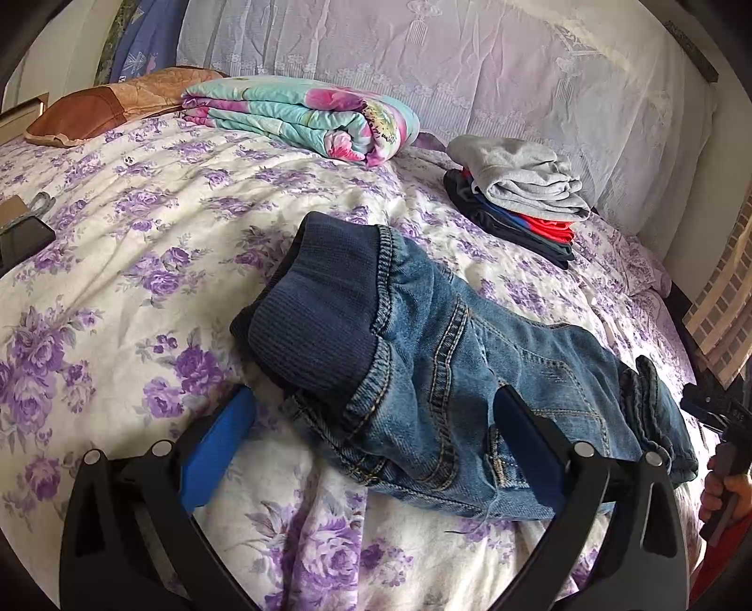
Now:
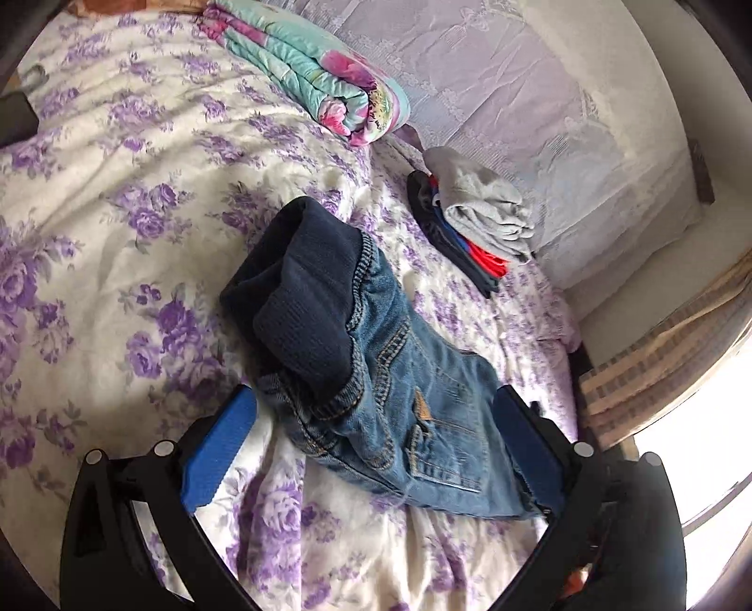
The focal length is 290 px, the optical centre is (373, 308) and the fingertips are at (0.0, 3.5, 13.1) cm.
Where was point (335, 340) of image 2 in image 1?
[345, 342]
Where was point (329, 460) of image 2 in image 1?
[385, 487]
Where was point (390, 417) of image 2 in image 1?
[457, 420]
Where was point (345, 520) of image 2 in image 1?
[419, 558]
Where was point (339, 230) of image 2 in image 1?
[348, 231]
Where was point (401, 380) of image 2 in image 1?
[471, 374]
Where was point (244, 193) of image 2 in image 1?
[257, 234]
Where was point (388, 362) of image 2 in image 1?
[449, 357]
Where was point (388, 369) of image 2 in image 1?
[450, 365]
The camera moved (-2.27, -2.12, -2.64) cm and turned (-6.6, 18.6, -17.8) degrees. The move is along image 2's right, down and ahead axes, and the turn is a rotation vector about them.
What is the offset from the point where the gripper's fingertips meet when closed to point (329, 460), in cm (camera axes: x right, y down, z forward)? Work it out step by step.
In image 1: (385, 487)
Lens distortion: large, but it mostly cancels out here
Without the rotation = (385, 487) rotated by (6.6, -18.6, 17.8) degrees = (240, 435)
Shift in x = 240 − 329 = -89 px
Pixels from centre = 240 − 373 = -133 px
Depth = (focal length × move right − pixels from centre × move ahead) ÷ shift = (290 × (-2.27) − (-133) × (-2.64)) ÷ (-89) = (-658.3 − 351.12) ÷ (-89) = -1009.42 ÷ (-89) = 11.3 cm
Right of the camera ≈ -1.9 cm
Down from the camera ≈ 6.7 cm
From the fingertips = (right, down, depth) − fingertips = (-1.9, 6.7, 11.3) − (0.0, 3.5, 13.1) = (-1.9, 3.2, -1.8) cm
Is that point where the fingertips would close? no
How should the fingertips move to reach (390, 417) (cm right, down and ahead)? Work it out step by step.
In image 1: (457, 420)
Lens distortion: small
Without the rotation = (457, 420) rotated by (6.6, -18.6, 17.8) degrees = (330, 386)
Shift in x = 330 − 390 = -60 px
Pixels from centre = 330 − 373 = -43 px
Depth = (focal length × move right − pixels from centre × move ahead) ÷ shift = (290 × (-2.27) − (-43) × (-2.64)) ÷ (-60) = (-658.3 − 113.52) ÷ (-60) = -771.82 ÷ (-60) = 12.9 cm
Right of the camera ≈ 0.8 cm
Down from the camera ≈ 5.1 cm
From the fingertips = (right, down, depth) − fingertips = (0.8, 5.1, 12.9) − (0.0, 3.5, 13.1) = (0.8, 1.6, -0.2) cm
Is that point where the fingertips would close? maybe
